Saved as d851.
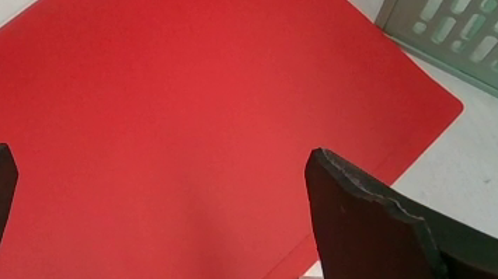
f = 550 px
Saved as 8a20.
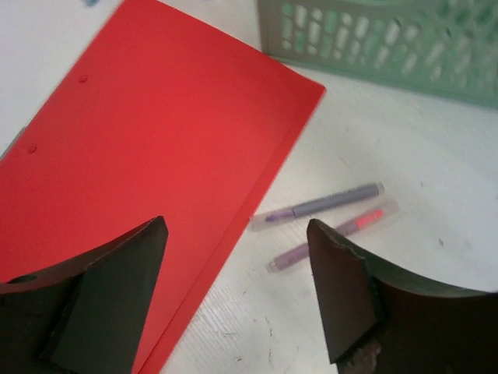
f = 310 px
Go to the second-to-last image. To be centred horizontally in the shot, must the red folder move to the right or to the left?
right
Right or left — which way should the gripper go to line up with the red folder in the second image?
left
